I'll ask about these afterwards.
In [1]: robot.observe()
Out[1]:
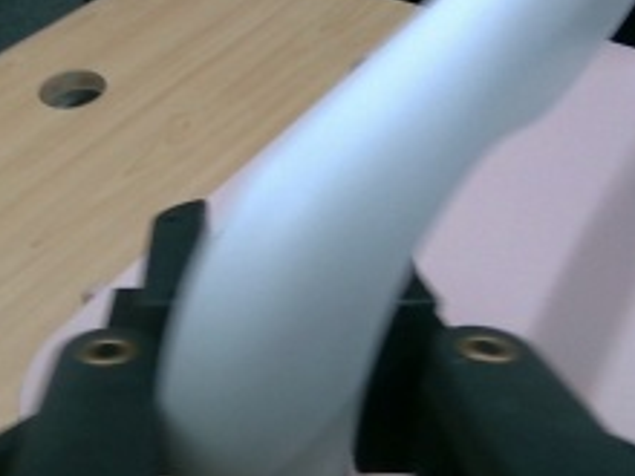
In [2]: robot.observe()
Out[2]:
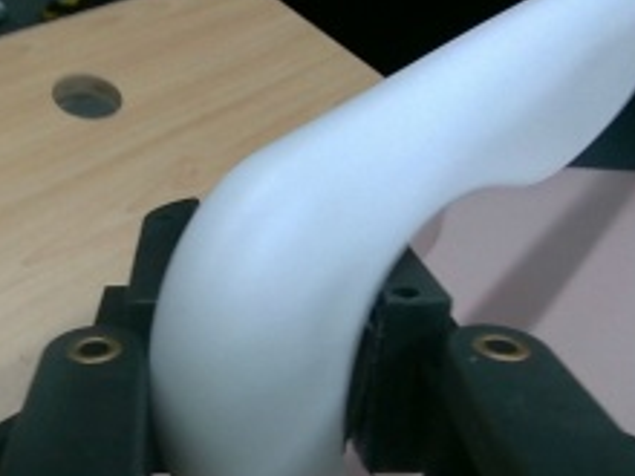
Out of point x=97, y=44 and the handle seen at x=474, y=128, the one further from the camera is point x=97, y=44.
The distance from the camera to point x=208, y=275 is 0.081 metres.
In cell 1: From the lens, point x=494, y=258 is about 0.212 metres away.
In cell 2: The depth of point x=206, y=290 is 0.080 metres.
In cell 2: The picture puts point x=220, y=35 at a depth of 0.544 metres.
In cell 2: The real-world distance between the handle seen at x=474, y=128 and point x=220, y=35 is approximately 0.476 metres.
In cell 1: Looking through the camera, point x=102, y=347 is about 0.077 metres away.
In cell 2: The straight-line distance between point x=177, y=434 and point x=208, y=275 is 0.022 metres.
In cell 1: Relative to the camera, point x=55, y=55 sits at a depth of 0.475 metres.
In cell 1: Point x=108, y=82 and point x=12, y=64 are 0.084 metres apart.
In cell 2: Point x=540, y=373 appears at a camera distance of 0.077 metres.
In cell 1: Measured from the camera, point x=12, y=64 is 0.464 metres away.
